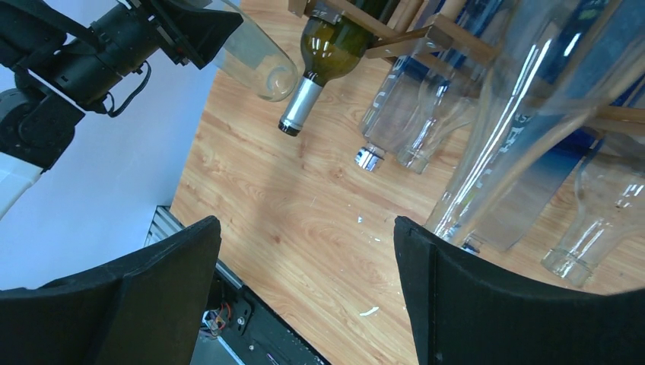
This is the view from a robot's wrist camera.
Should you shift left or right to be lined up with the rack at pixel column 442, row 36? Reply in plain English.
Relative to my fingers, the rack is on my right.
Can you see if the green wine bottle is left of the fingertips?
no
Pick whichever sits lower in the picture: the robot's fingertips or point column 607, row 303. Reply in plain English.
Point column 607, row 303 is lower in the picture.
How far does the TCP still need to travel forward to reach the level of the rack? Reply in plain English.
The forward offset of the rack from the gripper's fingertips along the tool axis is 141 millimeters.
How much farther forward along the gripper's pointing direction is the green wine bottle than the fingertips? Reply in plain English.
The remaining forward travel before the fingers are even with the green wine bottle is 265 millimeters.
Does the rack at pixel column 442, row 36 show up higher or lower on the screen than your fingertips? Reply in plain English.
The rack at pixel column 442, row 36 is higher in the image.
